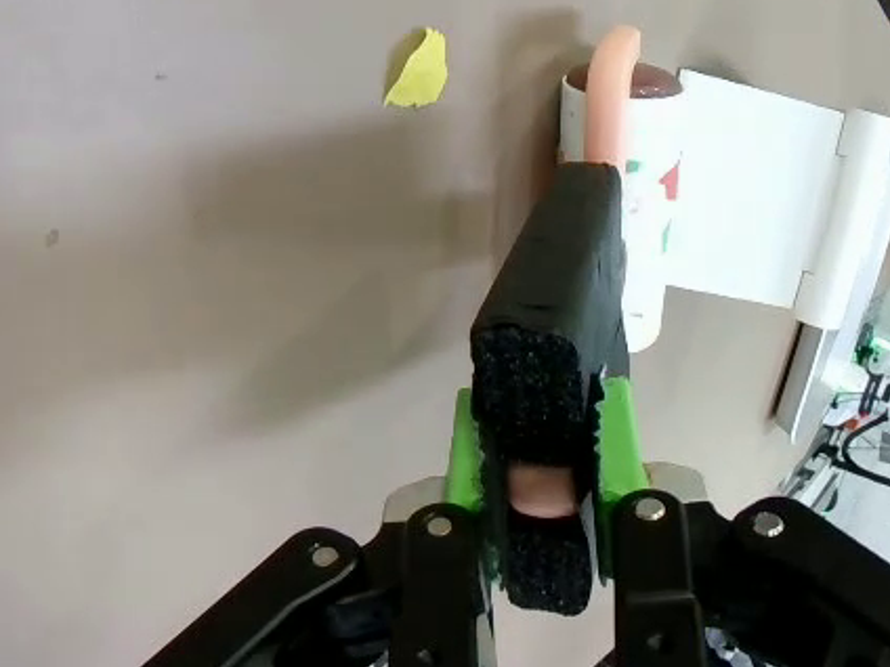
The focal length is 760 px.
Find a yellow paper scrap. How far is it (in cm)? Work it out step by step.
Location: (414, 68)
Edge pixels: (406, 106), (443, 43)
Size in the image = sqrt((443 - 406)^2 + (106 - 43)^2) = 73 px
Physical size ≈ 2.1 cm
Distance = focal length * physical size / size in the image = 760 * 2.1 / 73 = 21.9 cm
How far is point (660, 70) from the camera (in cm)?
29.8
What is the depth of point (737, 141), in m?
0.348
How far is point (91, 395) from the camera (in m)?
0.150
